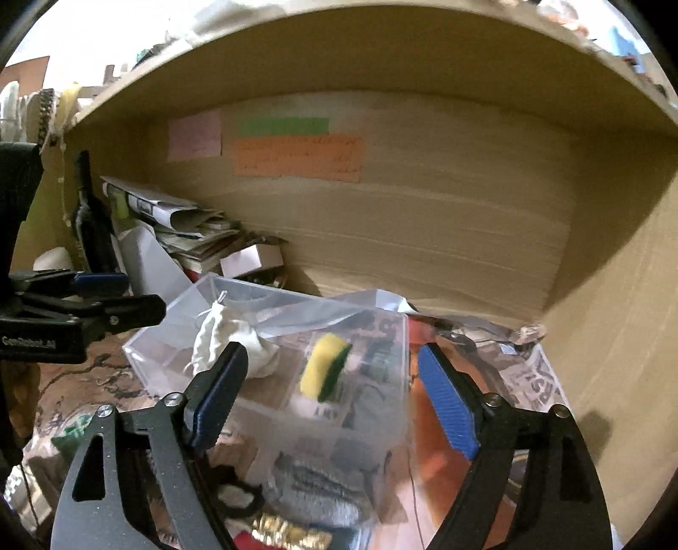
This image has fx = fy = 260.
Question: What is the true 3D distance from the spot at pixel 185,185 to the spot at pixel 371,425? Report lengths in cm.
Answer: 50

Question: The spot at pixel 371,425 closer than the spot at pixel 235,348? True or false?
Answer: false

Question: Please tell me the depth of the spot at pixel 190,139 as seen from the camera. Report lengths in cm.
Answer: 38

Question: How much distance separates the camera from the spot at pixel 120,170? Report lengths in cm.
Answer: 36

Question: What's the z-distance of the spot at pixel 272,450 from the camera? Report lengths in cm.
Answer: 19

